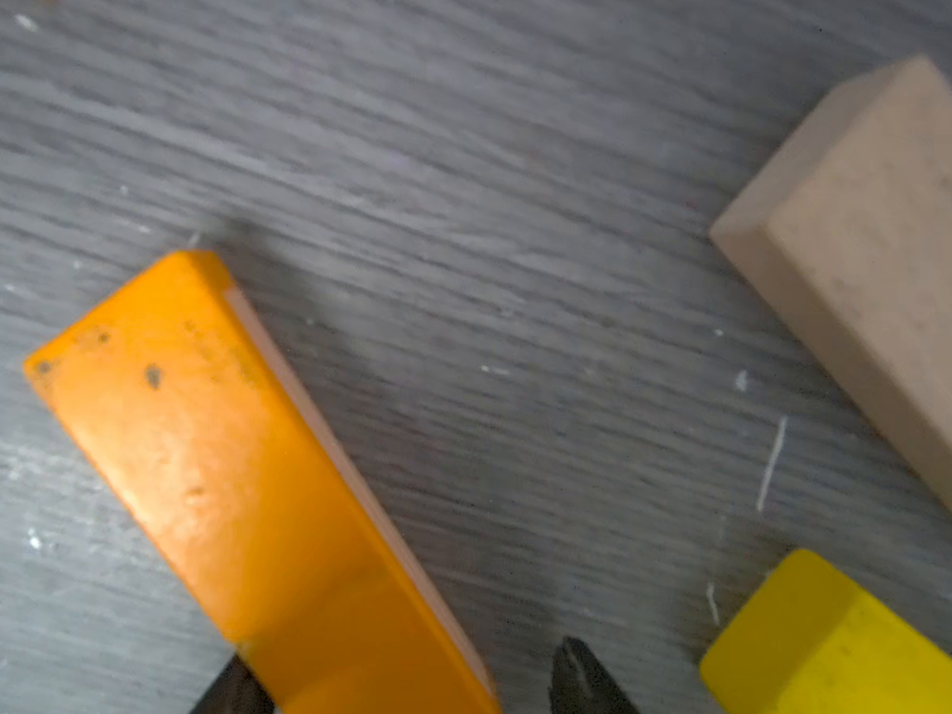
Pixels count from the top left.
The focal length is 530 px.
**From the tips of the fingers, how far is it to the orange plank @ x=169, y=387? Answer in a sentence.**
The gap from the gripper tips to the orange plank @ x=169, y=387 is around 63 mm.

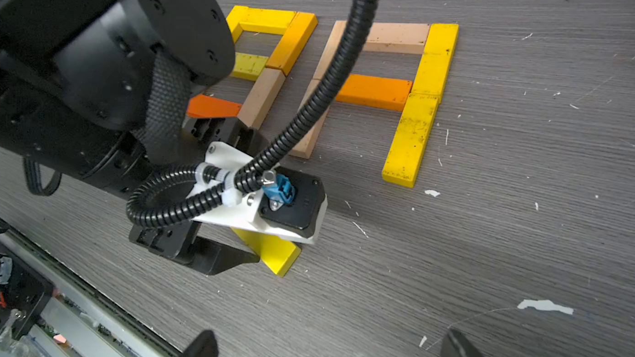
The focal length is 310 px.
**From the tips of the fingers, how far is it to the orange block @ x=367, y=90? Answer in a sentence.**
The gap from the gripper tips to the orange block @ x=367, y=90 is around 263 mm.

